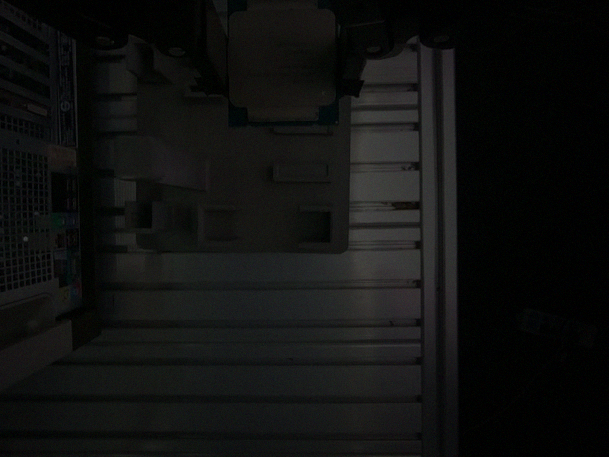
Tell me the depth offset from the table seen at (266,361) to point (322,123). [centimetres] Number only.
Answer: -24.3
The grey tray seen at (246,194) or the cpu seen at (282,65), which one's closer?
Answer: cpu
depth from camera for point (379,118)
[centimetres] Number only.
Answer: 38.0
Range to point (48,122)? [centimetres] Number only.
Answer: 35.0
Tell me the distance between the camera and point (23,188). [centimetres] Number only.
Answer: 30.5
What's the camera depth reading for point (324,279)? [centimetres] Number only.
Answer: 38.4
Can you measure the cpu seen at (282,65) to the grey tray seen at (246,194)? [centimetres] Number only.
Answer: 24.5
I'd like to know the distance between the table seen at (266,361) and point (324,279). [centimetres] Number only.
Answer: 10.5
